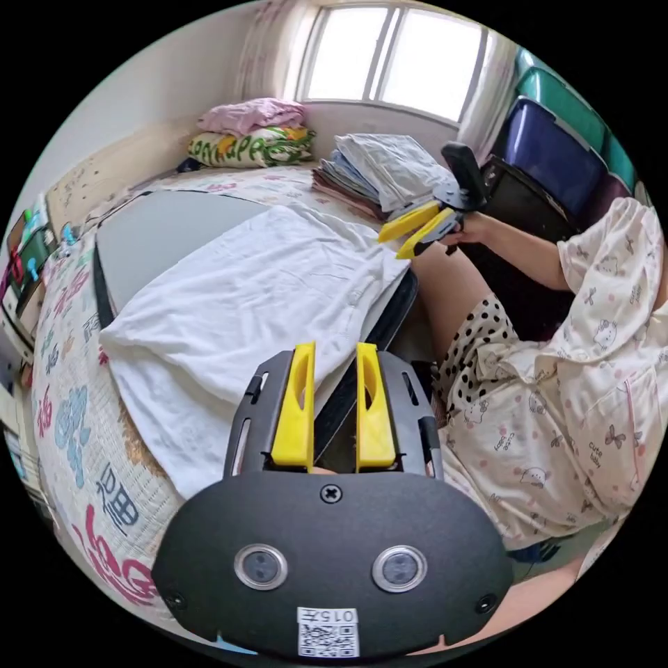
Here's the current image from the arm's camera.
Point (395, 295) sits 31.6 centimeters from the camera.
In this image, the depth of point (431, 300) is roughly 41.2 centimeters.
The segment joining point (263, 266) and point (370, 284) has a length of 18.1 centimeters.
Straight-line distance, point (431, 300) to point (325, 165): 64.0 centimeters.
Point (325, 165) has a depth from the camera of 56.0 centimeters.
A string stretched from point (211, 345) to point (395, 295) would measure 28.7 centimeters.
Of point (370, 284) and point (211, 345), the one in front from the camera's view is point (211, 345).
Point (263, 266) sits 30.1 centimeters from the camera.
